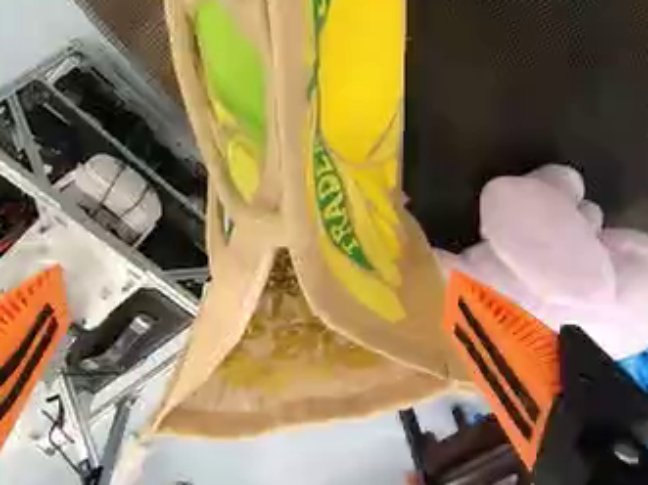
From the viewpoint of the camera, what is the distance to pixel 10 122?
0.64 meters

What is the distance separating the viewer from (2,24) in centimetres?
95.2

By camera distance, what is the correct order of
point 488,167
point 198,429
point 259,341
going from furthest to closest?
point 488,167, point 259,341, point 198,429

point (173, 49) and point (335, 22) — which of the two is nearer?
point (335, 22)

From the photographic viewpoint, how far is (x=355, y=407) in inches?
12.07

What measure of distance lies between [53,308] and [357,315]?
0.18 meters

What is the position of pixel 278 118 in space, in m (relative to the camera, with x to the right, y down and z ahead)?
(-0.022, -0.061, 0.222)

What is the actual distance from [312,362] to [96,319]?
1.771 feet

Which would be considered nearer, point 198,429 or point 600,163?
point 198,429

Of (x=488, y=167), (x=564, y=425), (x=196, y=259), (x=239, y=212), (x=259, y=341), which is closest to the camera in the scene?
(x=564, y=425)

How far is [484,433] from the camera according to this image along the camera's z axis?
1.35 meters

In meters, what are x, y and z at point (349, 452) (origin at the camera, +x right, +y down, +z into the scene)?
(0.089, 0.850, 2.072)

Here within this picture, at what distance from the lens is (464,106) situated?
0.53 metres

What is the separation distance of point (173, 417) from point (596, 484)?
0.26 m

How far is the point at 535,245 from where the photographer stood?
50.3 centimetres

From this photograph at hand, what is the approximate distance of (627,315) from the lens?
1.573 feet

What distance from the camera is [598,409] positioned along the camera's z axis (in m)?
0.13

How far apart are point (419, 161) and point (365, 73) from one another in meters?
0.20

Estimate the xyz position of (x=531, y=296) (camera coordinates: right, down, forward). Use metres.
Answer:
(0.208, 0.052, 0.523)

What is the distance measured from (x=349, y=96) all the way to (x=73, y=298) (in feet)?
1.79

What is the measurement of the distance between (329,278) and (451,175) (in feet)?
1.11

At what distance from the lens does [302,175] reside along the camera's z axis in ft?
0.81

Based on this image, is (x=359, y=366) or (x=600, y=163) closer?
(x=359, y=366)
